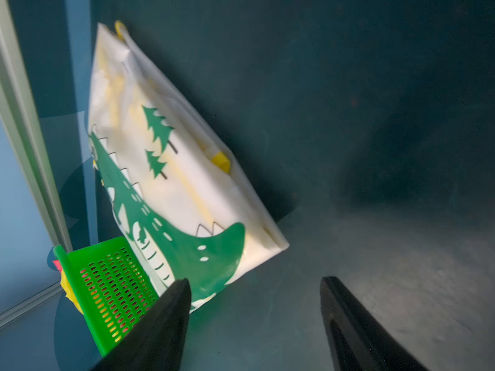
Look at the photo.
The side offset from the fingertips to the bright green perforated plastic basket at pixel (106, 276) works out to two hundred twenty-eight millimetres left.
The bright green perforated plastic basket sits three hundred thirty-two millimetres from the camera.
